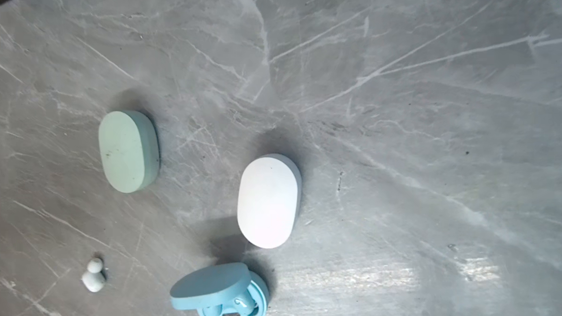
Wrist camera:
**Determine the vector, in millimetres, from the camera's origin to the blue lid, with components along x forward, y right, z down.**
(210, -36, 83)

